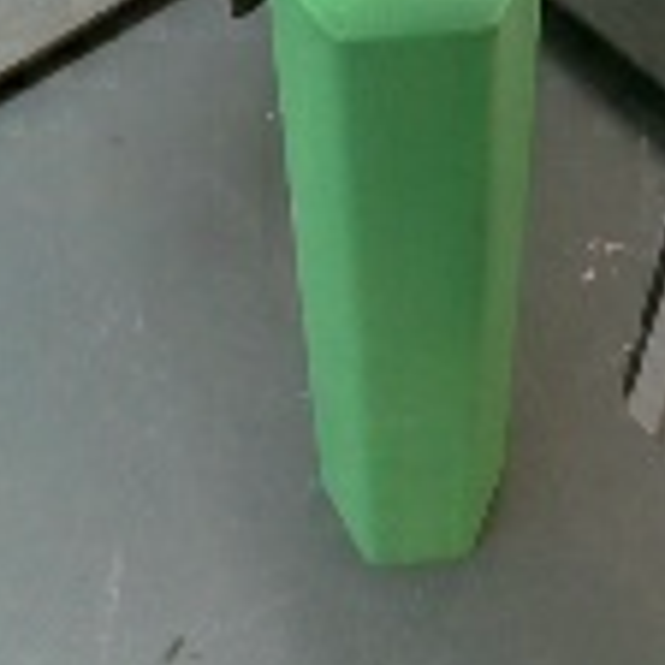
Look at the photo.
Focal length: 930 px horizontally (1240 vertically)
Tell me how far it is between pixel (436, 388) and pixel (68, 567).
a: 0.14m
b: 0.22m
c: 0.09m
Answer: c
Tell me how far it is between pixel (561, 347) and pixel (371, 68).
a: 0.07m
b: 0.05m
c: 0.11m
d: 0.17m
Answer: c
Tell me how far it is between pixel (276, 525) and pixel (561, 614).
a: 0.03m
b: 0.06m
Answer: b
Is pixel (371, 68) nearer the camera than pixel (276, 525), or is it the reverse?
a: pixel (276, 525)
b: pixel (371, 68)
Answer: b
please estimate depth for pixel (68, 567)
a: 0.44m
b: 0.20m
Answer: b
How far back from the lens is pixel (323, 228)?
a: 0.30m
b: 0.15m
Answer: b
